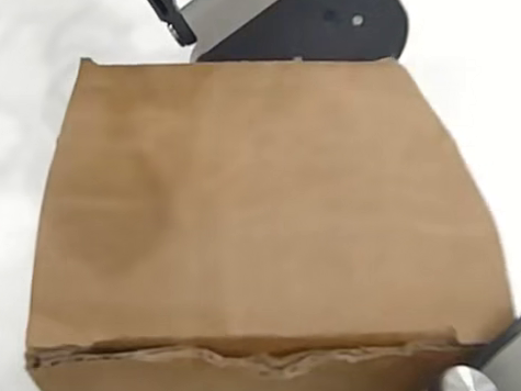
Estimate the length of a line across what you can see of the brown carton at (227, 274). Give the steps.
Actual size ≈ 7.7 cm
Edge pixels: (34, 274), (505, 274)
Apparent size = 505 - 34 = 471 px
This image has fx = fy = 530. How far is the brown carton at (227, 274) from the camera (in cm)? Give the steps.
Distance from the camera = focal length · actual size / apparent size = 530 · 7.7 / 471 = 8.7 cm
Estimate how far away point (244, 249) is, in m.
0.087
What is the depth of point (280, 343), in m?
0.081
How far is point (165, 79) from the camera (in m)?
0.114
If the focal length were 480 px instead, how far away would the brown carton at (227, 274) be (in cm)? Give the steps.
Distance from the camera = focal length · actual size / apparent size = 480 · 7.7 / 471 = 7.8 cm
